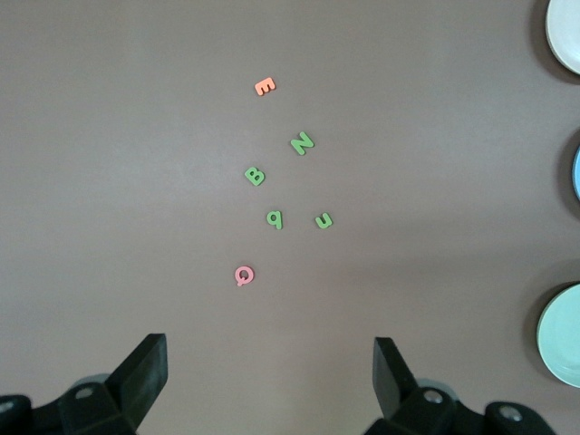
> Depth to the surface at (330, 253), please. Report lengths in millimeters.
I'd estimate 632 mm.
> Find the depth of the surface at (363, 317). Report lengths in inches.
Looks like 25.3 in.
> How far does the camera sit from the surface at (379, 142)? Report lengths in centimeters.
61.3 cm, roughly.
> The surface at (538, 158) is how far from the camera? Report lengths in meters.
It's about 0.609 m away.
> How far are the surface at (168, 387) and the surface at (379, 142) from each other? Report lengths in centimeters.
Around 59.9 cm.
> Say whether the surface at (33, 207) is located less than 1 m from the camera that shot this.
Yes
